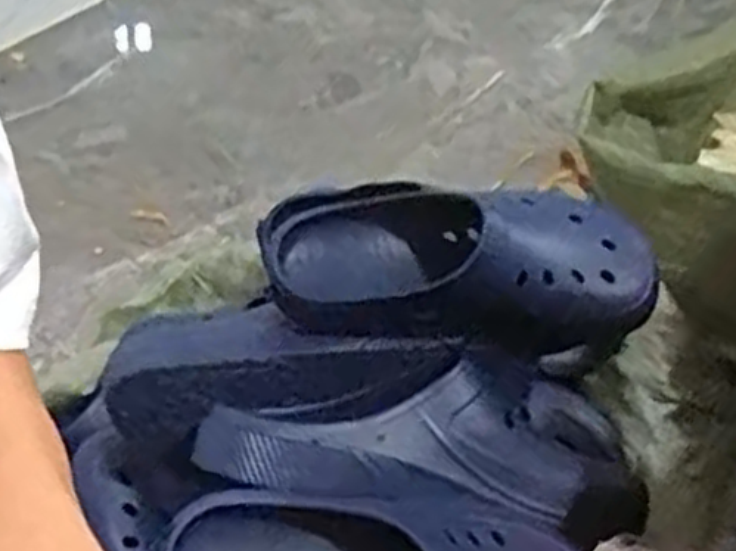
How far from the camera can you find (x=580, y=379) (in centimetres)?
99.8

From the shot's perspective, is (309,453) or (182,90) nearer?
(309,453)

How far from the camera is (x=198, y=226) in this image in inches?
61.69

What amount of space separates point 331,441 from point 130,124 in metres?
1.192

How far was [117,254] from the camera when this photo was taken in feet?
5.107

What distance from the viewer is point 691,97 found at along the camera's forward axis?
1296 millimetres

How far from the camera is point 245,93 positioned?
1.844m

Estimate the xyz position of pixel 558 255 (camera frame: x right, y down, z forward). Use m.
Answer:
(0.129, -0.013, 0.711)

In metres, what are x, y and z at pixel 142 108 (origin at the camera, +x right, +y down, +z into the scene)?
(-0.382, -0.284, 1.770)

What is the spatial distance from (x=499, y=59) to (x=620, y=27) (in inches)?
19.28

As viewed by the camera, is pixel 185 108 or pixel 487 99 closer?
pixel 185 108

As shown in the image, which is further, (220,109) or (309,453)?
(220,109)

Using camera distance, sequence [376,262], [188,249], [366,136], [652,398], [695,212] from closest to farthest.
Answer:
[376,262]
[652,398]
[695,212]
[188,249]
[366,136]

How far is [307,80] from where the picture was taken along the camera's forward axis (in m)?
1.874

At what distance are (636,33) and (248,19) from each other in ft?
3.077

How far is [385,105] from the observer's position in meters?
1.945

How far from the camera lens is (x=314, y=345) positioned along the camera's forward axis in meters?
0.737

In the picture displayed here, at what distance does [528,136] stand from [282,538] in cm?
142.8

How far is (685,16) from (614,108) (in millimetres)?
1233

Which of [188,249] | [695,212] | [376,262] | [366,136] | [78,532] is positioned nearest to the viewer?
[78,532]

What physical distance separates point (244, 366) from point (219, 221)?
0.874 metres

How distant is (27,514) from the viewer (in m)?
0.371

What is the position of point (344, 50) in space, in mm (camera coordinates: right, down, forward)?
(-47, -446, 2076)
